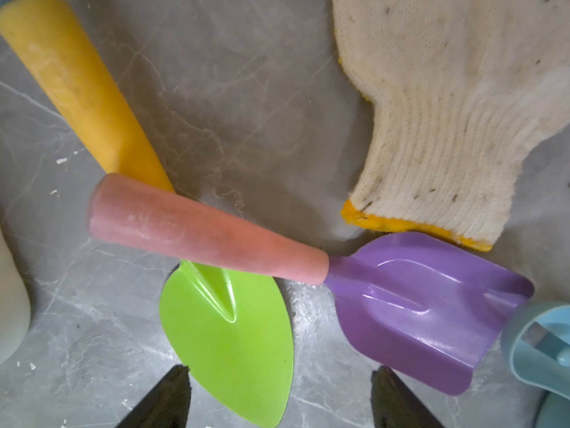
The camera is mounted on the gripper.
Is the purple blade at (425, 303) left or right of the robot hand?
right
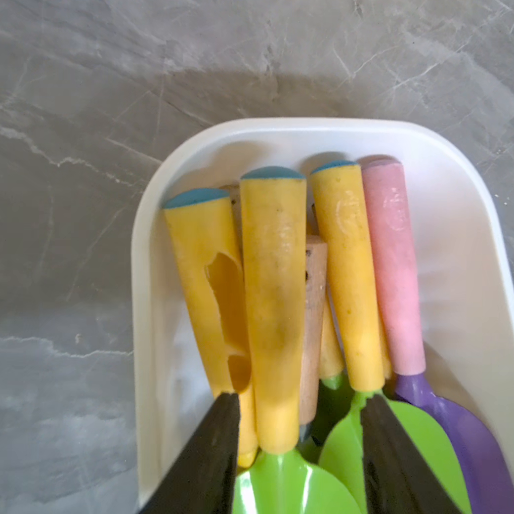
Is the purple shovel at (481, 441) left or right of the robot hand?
right
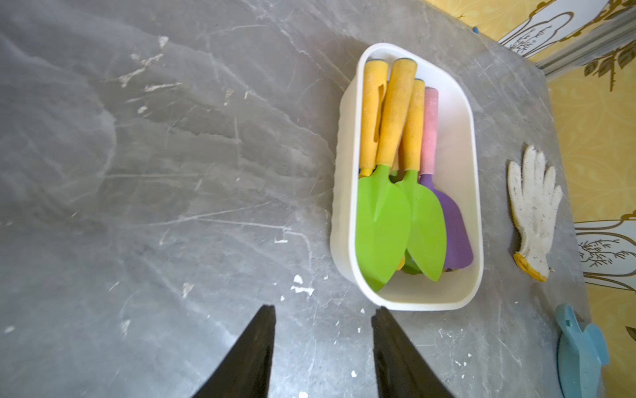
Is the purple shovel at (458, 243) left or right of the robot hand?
right
